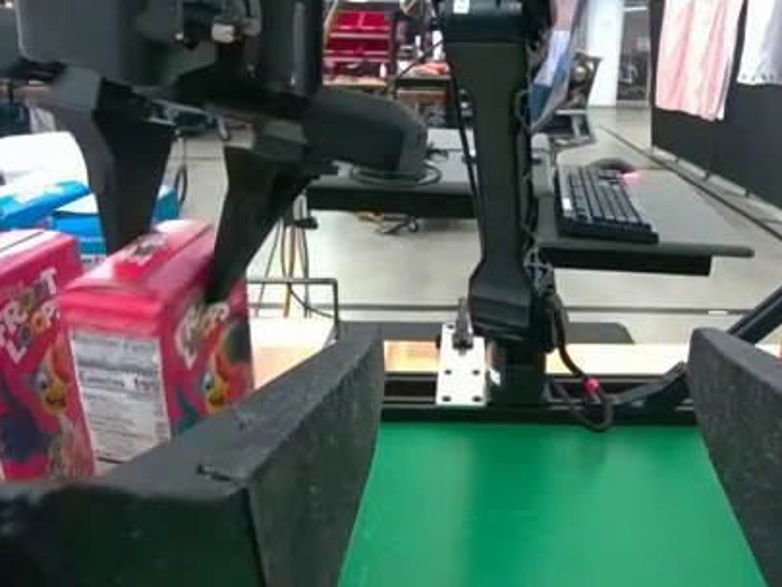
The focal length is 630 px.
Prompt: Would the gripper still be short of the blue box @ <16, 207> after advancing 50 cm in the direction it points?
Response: no

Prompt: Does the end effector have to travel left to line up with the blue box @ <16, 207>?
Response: yes

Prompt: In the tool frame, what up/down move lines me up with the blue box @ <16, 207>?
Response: 4.2 cm down

